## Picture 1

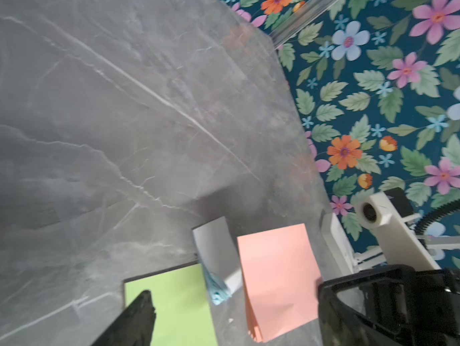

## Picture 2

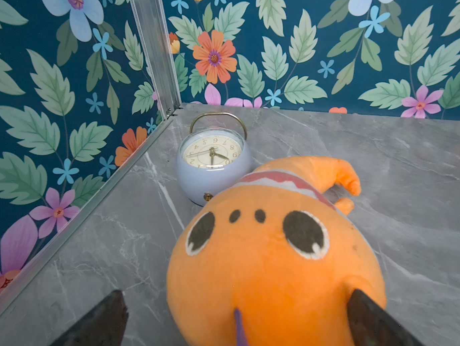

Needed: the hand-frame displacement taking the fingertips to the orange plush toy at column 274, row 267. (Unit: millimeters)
Right: 14 mm; up: 12 mm; forward: 6 mm.
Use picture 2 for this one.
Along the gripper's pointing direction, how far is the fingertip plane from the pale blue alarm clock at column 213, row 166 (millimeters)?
Approximately 155 mm.
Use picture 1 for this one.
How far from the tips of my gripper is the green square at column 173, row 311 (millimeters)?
Approximately 126 mm.
